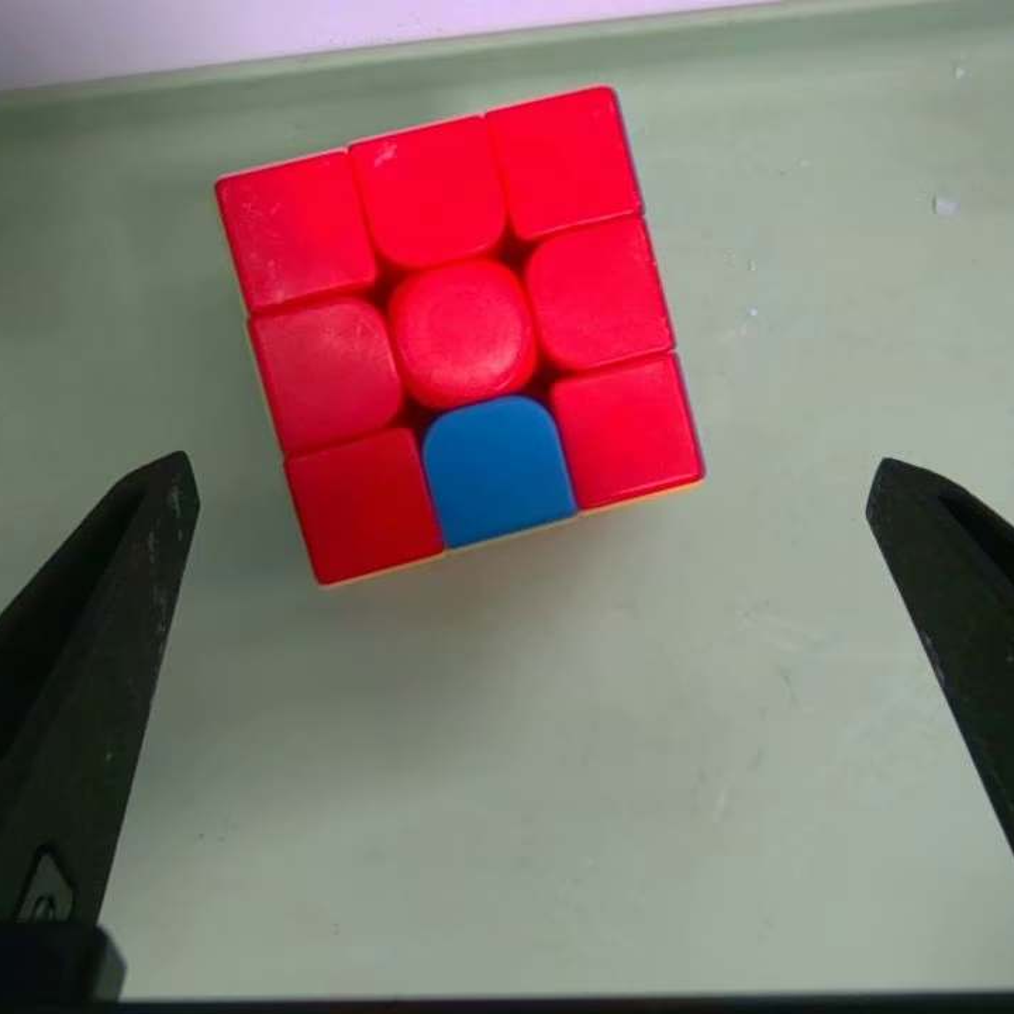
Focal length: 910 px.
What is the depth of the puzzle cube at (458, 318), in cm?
12.0
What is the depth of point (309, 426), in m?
0.120
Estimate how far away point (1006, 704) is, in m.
0.091
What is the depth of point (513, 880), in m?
0.180
